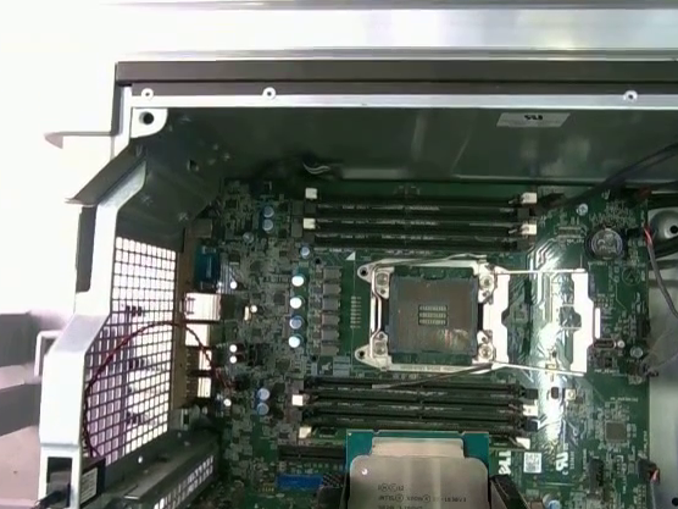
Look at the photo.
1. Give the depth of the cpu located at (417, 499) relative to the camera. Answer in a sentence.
From the viewpoint of this photo, the cpu located at (417, 499) is 13.3 centimetres away.
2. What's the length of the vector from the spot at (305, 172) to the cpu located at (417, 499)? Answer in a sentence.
The cpu located at (417, 499) lies at a distance from the spot at (305, 172) of about 22.5 centimetres.
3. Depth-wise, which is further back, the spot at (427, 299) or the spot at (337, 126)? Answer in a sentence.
Between the spot at (427, 299) and the spot at (337, 126), the more distant from the lens is the spot at (427, 299).
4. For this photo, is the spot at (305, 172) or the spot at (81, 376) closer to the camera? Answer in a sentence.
Comparing the spot at (305, 172) and the spot at (81, 376), the smaller distance from the camera belongs to the spot at (81, 376).
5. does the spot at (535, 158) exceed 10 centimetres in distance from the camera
Yep
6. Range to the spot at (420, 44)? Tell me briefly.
The spot at (420, 44) sits 35.8 centimetres from the camera.
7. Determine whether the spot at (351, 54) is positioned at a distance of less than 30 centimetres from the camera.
Nope
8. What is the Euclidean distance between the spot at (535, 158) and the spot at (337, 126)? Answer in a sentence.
A straight line from the spot at (535, 158) to the spot at (337, 126) would be 12.5 centimetres long.
